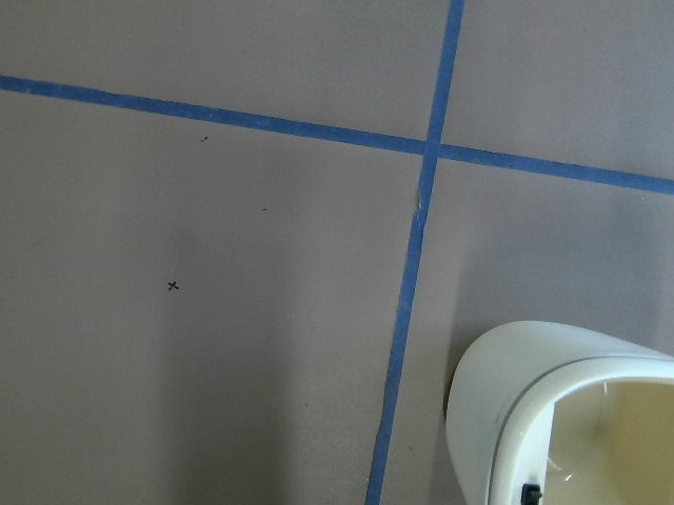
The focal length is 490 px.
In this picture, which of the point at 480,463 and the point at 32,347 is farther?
the point at 32,347

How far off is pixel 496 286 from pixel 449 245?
45 mm

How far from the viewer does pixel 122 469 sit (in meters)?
0.352

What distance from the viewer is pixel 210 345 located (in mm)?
348

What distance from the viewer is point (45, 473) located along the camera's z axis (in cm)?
35.2

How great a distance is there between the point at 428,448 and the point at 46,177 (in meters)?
0.333

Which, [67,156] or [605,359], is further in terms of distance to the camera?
[67,156]

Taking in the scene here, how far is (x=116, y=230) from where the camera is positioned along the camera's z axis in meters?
0.344

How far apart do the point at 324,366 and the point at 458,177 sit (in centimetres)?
16.5

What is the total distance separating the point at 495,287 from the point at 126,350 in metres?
0.267

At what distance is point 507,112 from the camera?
340 mm

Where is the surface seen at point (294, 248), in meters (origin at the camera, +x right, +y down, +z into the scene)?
(-0.031, -0.002, 0.345)

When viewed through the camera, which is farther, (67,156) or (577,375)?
(67,156)

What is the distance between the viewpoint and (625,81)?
33.9 cm

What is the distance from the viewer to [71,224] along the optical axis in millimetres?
344

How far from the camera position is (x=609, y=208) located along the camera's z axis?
0.344 meters

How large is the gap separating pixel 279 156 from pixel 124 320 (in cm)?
16.1

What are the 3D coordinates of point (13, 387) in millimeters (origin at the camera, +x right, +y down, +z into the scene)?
(-234, 99, 349)

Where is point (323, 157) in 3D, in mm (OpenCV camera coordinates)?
(-10, -66, 342)

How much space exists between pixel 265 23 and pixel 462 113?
0.151 m

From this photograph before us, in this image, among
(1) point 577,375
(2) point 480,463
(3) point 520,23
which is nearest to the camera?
(1) point 577,375

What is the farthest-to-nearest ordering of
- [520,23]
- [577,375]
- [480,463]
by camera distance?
1. [520,23]
2. [480,463]
3. [577,375]

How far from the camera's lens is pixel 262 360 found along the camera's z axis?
1.143 feet
